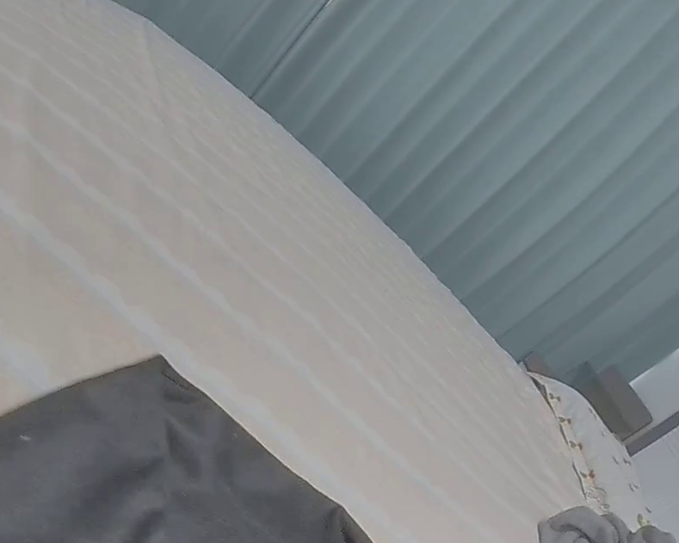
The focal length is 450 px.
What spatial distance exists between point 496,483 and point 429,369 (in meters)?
0.165

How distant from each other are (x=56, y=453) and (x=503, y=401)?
82.2 cm

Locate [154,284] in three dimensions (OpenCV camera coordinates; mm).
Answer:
(-115, 5, 267)

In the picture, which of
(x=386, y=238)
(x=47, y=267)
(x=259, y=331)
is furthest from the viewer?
(x=386, y=238)

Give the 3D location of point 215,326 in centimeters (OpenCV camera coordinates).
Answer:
(-8.0, 3.5, 28.4)

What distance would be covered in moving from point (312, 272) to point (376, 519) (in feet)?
0.947

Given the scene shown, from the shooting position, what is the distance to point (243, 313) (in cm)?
32.3

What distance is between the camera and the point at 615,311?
1590mm

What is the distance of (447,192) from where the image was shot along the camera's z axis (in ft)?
4.983

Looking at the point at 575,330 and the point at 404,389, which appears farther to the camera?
the point at 575,330

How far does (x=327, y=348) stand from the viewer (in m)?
0.387

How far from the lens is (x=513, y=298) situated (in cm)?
160.8

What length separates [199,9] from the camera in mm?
1389

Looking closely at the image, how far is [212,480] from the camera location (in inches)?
6.73

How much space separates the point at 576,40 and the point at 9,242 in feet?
5.336

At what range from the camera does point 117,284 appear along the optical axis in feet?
0.785

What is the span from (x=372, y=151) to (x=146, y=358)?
1.377 m

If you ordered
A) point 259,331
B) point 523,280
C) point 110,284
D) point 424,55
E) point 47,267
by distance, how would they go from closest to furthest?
point 47,267 → point 110,284 → point 259,331 → point 424,55 → point 523,280

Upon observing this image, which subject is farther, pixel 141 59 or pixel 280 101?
pixel 280 101

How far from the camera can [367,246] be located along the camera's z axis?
2.674 ft

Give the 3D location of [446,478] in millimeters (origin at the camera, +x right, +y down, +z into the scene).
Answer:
(107, 186, 394)

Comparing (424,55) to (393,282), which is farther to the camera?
(424,55)

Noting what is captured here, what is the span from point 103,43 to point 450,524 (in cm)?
78.6
